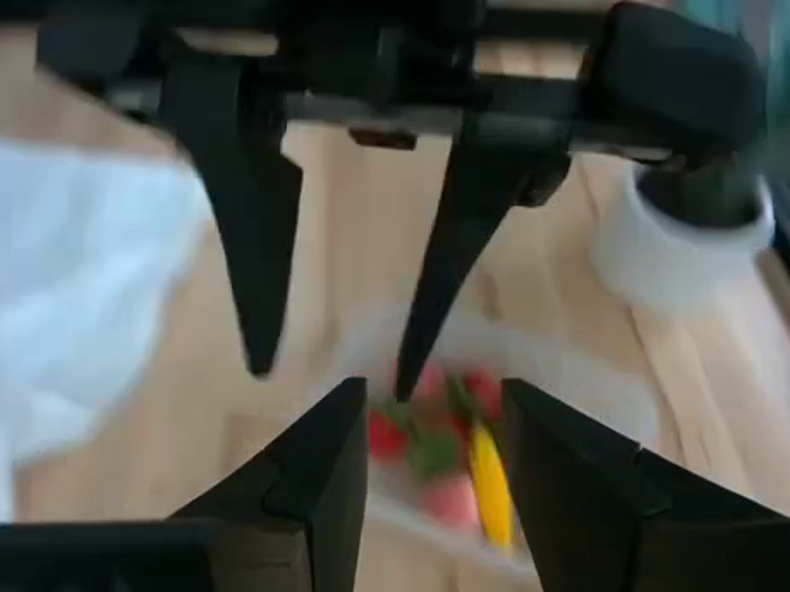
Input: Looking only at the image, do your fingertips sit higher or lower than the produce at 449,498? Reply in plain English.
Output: The fingertips are higher in the image.
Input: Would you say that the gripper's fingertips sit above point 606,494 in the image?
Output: Yes.
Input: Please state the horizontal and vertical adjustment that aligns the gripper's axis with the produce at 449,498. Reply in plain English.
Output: The sideways and vertical offset from the gripper's axis to the produce at 449,498 is 0.019 m to the right and 0.144 m down.
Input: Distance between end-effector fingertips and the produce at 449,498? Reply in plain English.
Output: It's 0.208 m.
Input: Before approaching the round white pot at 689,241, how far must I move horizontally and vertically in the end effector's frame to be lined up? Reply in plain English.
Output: Move the gripper 0.180 m to the right and 0.030 m down.
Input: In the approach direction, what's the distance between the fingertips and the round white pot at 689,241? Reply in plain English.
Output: Approx. 0.257 m.
